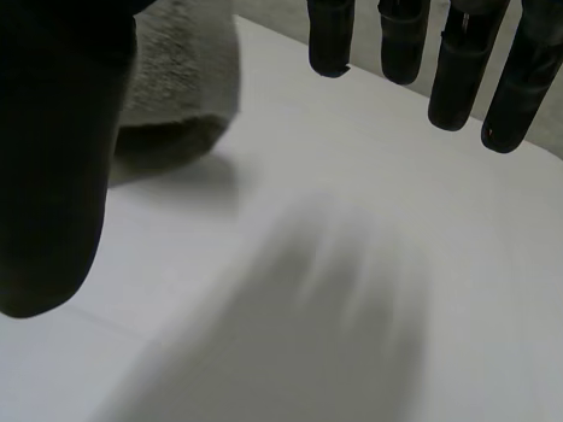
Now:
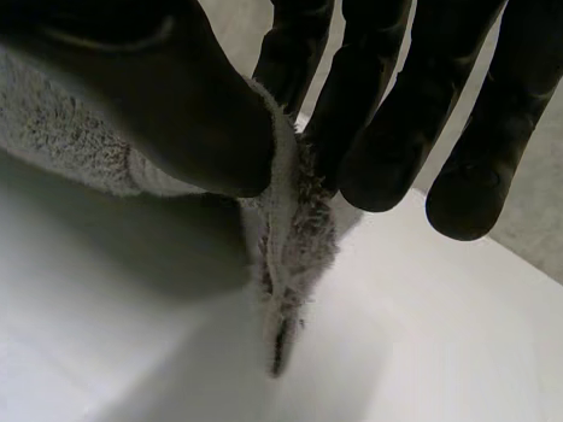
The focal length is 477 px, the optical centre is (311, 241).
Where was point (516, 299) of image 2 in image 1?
[478, 158]
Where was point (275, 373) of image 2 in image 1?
moved
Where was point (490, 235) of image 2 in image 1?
hidden
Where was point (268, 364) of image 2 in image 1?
moved
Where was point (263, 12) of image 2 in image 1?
out of view
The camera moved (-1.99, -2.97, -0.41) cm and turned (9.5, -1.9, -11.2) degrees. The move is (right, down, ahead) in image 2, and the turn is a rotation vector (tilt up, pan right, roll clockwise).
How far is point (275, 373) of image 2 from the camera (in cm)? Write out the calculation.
Same point in image 1: it moved, so can't triangulate
Depth by eye ~ 24.2 cm
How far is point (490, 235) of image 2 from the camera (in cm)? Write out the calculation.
Same point in image 1: hidden, so can't triangulate
Depth by eye ~ 65.0 cm
